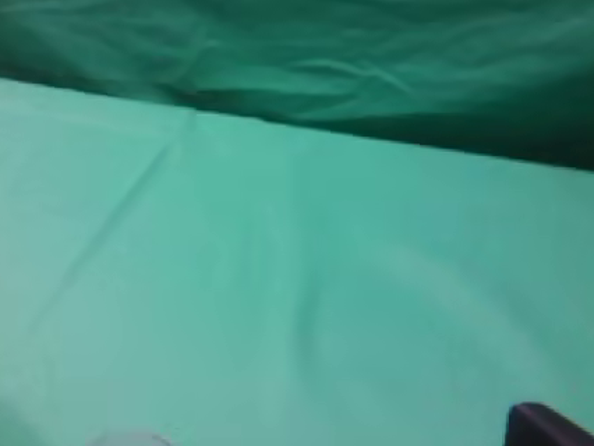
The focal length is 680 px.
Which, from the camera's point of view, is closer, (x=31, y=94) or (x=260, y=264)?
(x=260, y=264)

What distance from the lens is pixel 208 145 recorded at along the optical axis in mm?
508

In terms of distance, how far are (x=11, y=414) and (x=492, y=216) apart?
0.301m

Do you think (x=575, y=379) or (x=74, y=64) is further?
(x=74, y=64)

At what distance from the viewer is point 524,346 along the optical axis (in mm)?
361

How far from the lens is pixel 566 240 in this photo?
0.419 metres

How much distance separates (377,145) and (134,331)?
229mm

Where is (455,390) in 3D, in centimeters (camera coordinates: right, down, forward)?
(7.7, 8.3, 34.1)

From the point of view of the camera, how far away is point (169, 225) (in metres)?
0.440

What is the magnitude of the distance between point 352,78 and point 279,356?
0.795ft

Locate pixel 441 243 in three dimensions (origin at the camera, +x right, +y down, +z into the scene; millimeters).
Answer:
(87, 12, 423)

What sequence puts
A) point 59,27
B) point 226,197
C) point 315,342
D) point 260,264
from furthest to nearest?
point 59,27 → point 226,197 → point 260,264 → point 315,342

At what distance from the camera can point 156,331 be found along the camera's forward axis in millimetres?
373

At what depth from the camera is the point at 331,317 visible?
14.96 inches

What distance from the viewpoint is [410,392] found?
341 millimetres

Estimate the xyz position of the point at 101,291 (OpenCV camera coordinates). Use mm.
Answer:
(-116, 41, 396)

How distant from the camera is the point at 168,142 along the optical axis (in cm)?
51.1

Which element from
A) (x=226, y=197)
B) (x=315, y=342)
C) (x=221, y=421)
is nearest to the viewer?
(x=221, y=421)

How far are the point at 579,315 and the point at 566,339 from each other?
19 mm

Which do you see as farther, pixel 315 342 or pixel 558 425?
pixel 315 342

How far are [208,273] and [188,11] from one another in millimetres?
229

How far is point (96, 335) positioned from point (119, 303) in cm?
2.5

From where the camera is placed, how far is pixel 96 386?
1.135ft
